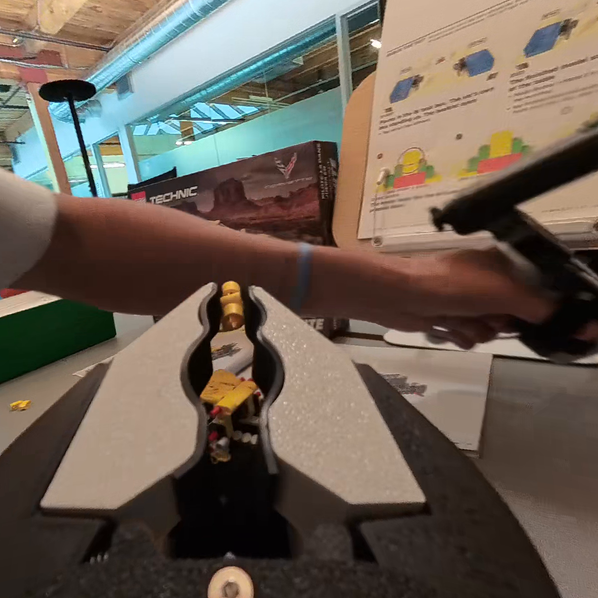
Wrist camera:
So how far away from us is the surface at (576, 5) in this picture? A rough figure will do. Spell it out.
forty-two centimetres
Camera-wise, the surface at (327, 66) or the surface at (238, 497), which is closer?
the surface at (238, 497)
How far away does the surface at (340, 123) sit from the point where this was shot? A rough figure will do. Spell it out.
four hundred fourteen centimetres
